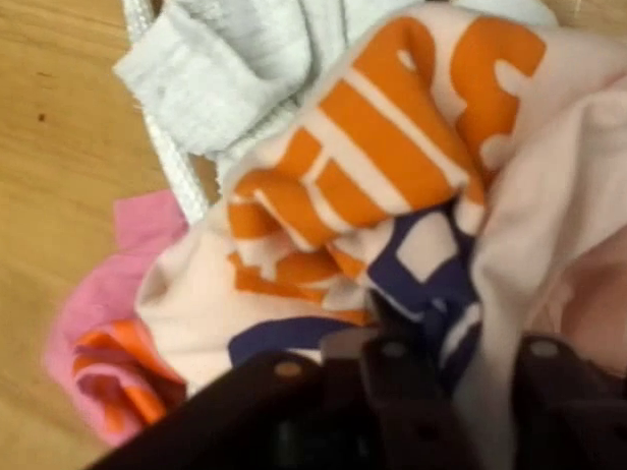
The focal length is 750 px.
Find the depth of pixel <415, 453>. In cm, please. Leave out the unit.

9.4

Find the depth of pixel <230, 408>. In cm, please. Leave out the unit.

11.0

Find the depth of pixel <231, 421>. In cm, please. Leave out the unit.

10.7

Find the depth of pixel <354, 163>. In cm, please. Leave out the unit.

14.7

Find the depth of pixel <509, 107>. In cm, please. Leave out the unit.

15.2

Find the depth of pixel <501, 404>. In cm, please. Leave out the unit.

13.0

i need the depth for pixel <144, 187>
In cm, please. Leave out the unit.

40.2

